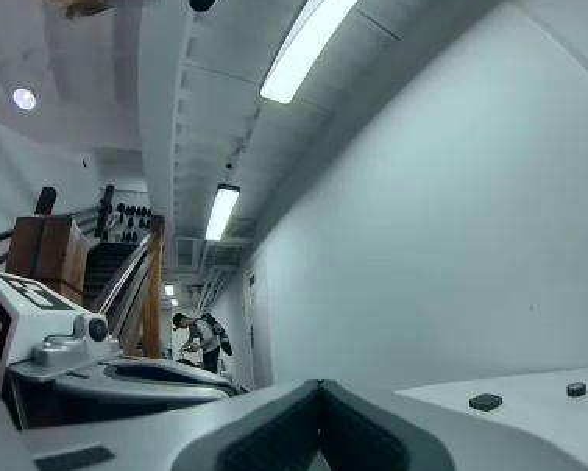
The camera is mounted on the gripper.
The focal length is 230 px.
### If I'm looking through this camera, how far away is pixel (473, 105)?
Around 78.5 centimeters.

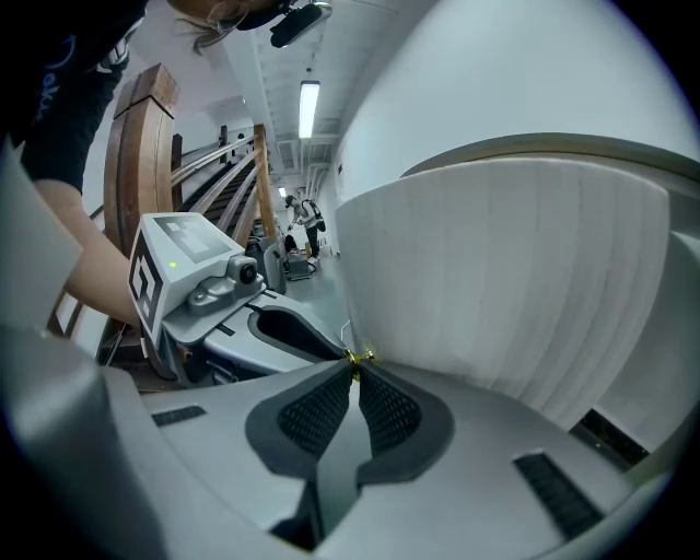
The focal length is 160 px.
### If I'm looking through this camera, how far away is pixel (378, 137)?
Around 138.4 centimeters.

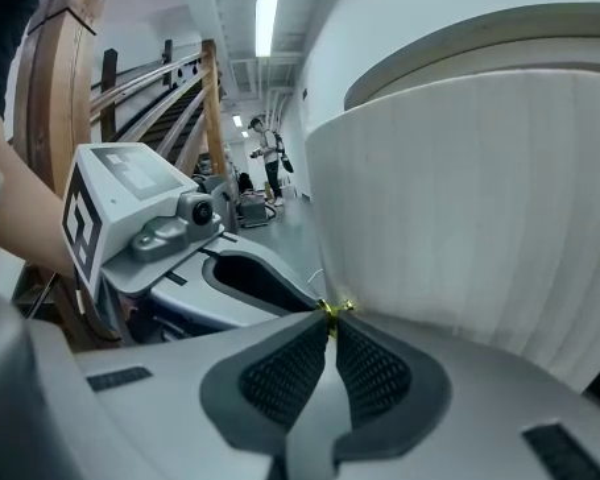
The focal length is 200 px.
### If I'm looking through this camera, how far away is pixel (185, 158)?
Around 139.0 centimeters.

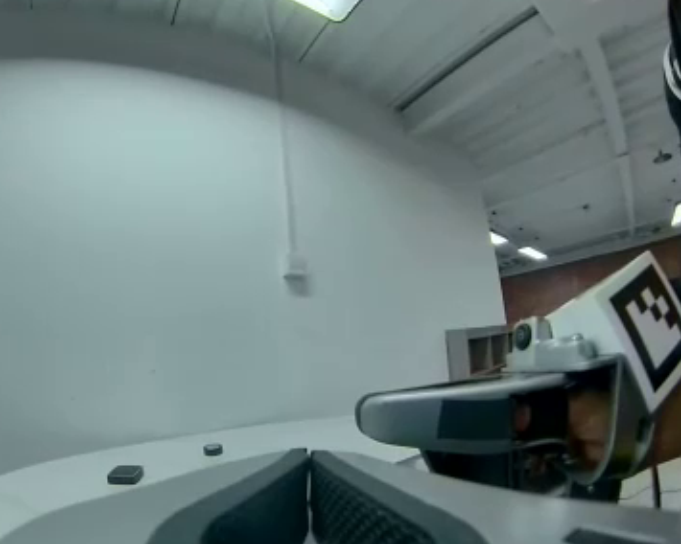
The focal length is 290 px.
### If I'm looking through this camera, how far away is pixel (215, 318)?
Around 92.4 centimeters.

